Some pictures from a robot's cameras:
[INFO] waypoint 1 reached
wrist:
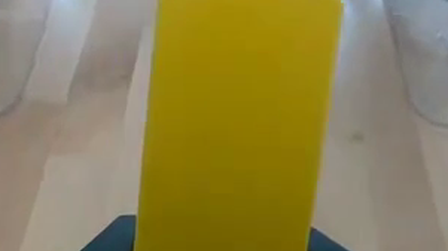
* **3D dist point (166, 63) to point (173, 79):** 3 millimeters
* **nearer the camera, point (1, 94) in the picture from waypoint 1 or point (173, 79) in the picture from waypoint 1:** Point (173, 79) in the picture from waypoint 1
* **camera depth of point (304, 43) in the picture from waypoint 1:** 82 millimeters
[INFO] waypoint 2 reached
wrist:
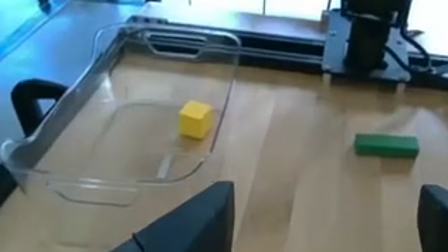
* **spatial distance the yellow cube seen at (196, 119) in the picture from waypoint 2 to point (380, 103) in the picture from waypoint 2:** 263 millimeters
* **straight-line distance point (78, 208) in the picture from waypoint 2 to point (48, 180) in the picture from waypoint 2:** 37 millimeters
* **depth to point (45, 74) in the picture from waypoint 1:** 393 millimeters
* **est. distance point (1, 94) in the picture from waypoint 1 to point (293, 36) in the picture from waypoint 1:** 346 millimeters
